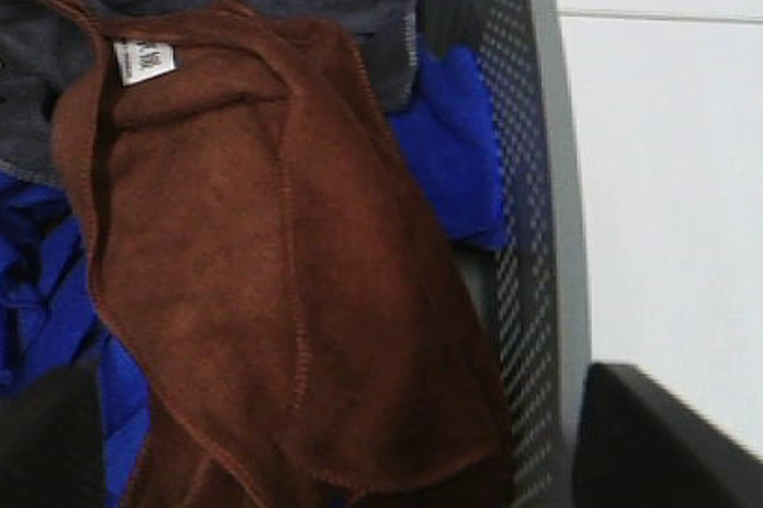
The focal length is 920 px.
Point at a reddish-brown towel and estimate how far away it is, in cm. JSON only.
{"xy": [272, 268], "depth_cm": 35.1}
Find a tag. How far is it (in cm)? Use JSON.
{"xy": [144, 62], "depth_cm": 42.3}
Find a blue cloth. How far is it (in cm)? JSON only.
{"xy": [445, 136], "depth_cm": 44.1}
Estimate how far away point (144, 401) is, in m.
0.38
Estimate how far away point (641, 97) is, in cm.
54.2
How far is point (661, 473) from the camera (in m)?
0.10
